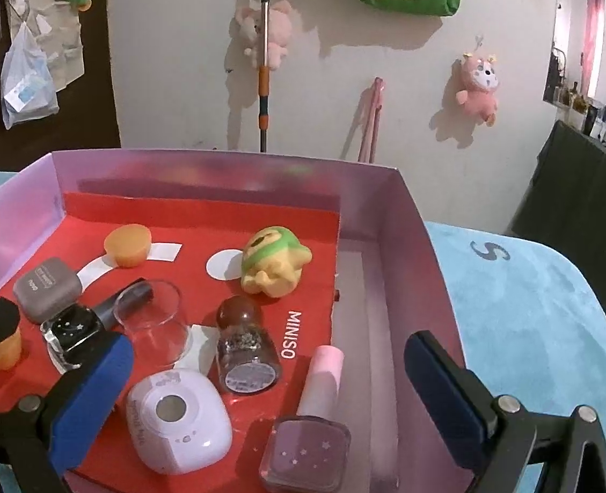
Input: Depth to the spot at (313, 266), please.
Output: 230 millimeters.
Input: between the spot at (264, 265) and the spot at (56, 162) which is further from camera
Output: The spot at (56, 162).
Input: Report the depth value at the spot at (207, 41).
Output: 981 millimeters.
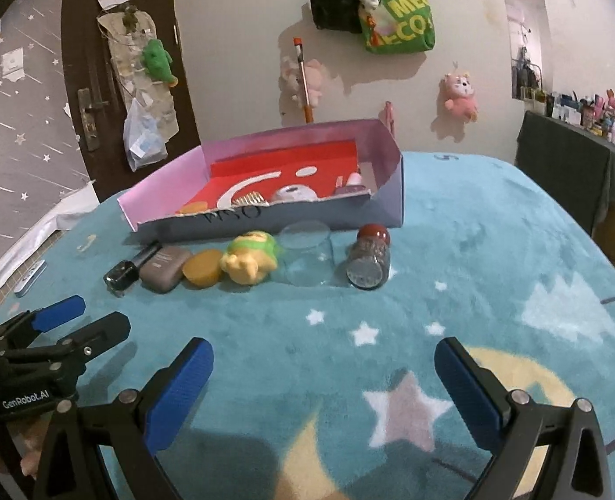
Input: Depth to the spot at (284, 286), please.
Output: 195 millimeters.
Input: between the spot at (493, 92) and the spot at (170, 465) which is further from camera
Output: The spot at (493, 92).
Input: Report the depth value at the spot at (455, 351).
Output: 87 millimeters.
